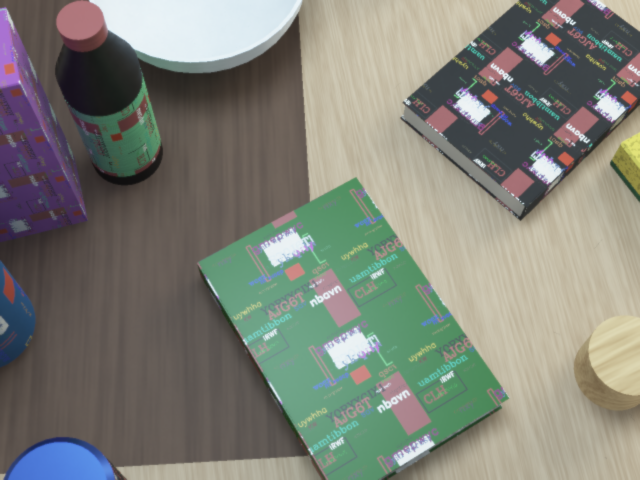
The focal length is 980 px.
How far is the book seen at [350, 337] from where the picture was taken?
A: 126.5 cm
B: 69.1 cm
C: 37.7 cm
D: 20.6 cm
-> B
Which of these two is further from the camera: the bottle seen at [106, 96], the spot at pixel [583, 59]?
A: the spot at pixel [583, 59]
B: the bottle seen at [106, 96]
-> A
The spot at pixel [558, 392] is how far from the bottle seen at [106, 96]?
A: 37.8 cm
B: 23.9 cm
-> A
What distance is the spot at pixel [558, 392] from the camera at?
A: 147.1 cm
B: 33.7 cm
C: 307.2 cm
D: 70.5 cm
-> D
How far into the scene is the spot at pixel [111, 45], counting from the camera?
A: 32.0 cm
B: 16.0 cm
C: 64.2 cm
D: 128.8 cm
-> C
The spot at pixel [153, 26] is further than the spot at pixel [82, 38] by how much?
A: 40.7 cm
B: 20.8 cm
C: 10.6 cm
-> B
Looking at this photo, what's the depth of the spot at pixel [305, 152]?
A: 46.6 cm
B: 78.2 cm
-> B
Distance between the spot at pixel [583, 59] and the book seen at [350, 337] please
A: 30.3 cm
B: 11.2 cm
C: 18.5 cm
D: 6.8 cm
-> A
